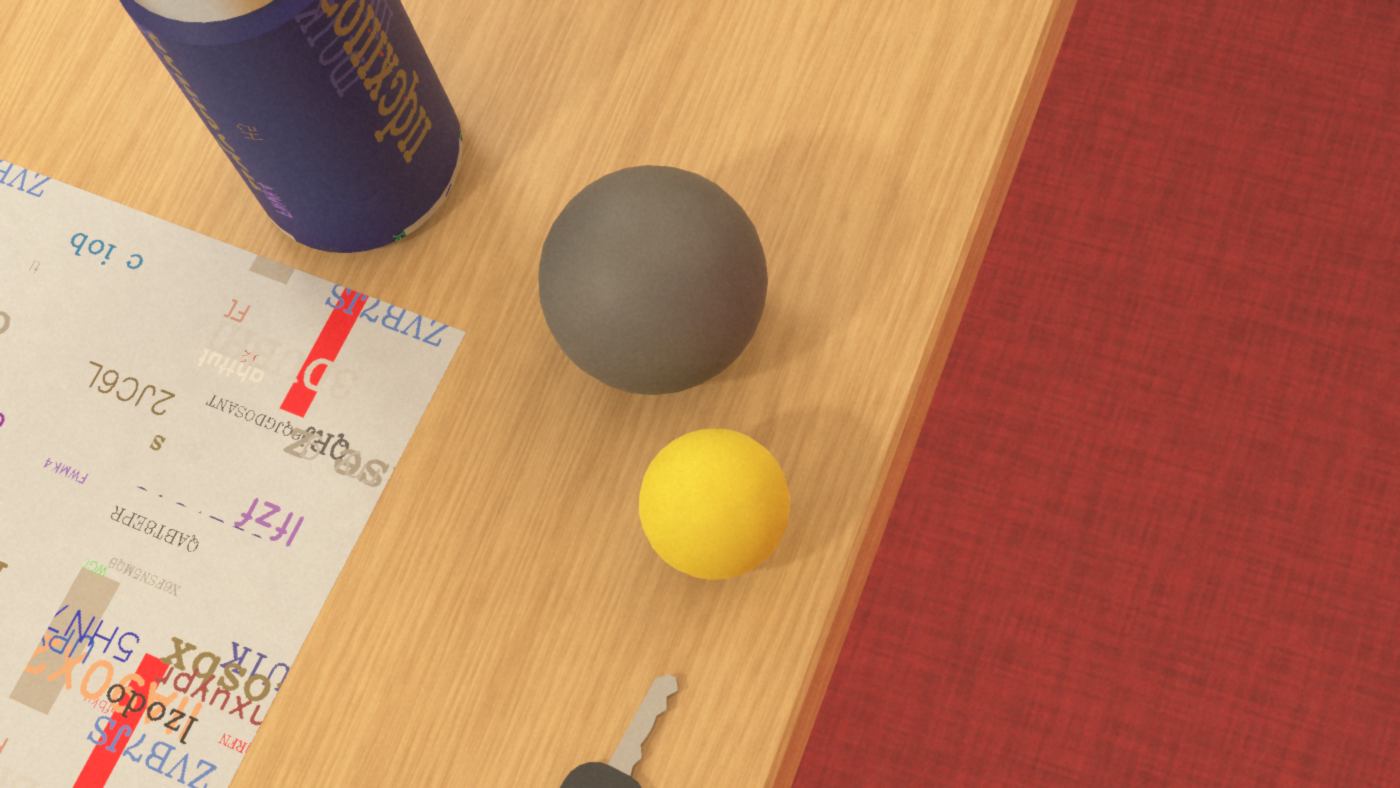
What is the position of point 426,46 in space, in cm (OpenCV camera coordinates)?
(-9.0, -11.4, 74.6)

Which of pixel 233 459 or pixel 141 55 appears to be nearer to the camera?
pixel 233 459

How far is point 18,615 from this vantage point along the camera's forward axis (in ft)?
2.254

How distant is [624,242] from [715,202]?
0.031 metres

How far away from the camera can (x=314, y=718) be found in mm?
660

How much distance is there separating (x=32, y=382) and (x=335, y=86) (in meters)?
0.160

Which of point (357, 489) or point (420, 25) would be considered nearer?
point (357, 489)

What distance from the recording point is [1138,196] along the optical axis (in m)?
1.708

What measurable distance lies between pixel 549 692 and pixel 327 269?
0.524 feet

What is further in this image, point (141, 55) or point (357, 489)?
point (141, 55)

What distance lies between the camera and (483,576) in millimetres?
670

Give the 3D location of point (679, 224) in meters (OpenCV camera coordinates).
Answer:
(-0.006, -0.047, 0.633)

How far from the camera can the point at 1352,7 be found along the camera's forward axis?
1.743 metres

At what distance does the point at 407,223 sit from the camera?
70.7 centimetres

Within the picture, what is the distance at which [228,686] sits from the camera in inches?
26.29

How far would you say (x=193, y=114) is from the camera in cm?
74.9

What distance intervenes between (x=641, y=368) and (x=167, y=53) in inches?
6.11
